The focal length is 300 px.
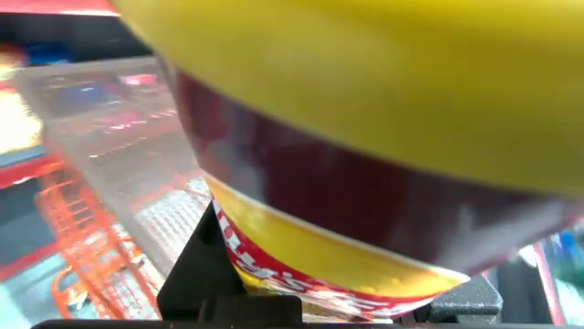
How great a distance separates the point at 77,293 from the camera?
2.637 ft

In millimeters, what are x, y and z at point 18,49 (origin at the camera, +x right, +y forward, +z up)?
(-532, 598, 228)

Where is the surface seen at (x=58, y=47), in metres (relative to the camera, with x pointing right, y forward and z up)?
(-0.513, 0.676, 0.263)

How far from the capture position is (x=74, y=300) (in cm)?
79.3

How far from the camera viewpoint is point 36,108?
0.371 meters

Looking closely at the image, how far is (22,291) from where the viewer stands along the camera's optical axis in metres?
0.813

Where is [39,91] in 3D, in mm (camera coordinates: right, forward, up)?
(-326, 396, 95)

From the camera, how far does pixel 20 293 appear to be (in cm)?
80.9

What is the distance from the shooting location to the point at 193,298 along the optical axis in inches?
2.95

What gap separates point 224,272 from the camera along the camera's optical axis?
0.261 feet

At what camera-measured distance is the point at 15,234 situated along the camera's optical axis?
0.849m

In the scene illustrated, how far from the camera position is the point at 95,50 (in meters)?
0.792
